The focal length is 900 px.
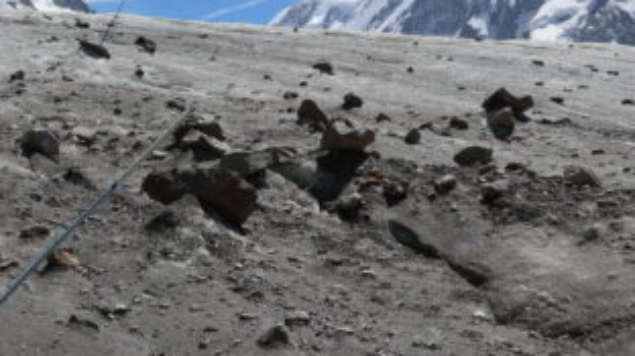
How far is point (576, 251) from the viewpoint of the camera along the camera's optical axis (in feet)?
26.1

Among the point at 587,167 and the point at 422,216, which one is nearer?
the point at 422,216

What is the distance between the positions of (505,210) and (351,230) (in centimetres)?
145

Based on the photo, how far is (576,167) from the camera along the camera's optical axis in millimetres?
9571

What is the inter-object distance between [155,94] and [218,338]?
6.18 metres

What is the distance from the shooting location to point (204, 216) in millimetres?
7742

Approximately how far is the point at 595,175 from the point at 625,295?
8.70 feet

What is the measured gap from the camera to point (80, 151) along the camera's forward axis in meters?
9.07

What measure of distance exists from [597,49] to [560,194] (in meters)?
17.2

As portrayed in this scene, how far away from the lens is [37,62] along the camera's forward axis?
41.6 ft

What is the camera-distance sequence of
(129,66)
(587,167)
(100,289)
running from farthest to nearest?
(129,66) > (587,167) > (100,289)

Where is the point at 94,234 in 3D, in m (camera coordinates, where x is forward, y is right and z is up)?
(7.35, -1.85, -0.48)

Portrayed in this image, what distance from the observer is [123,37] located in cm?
1593

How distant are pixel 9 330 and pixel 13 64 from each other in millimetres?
7638

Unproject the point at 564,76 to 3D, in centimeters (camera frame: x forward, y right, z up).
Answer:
(1788, 449, 192)

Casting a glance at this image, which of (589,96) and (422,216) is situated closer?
(422,216)

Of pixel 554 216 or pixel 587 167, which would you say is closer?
pixel 554 216

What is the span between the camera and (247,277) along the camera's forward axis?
702 cm

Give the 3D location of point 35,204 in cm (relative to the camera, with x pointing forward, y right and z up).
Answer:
(764, -246, -24)

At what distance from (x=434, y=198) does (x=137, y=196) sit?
9.17 feet

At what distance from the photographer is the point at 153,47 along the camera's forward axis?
580 inches

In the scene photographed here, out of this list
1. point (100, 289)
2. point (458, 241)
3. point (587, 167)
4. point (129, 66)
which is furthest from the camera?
point (129, 66)

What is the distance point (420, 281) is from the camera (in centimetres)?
753
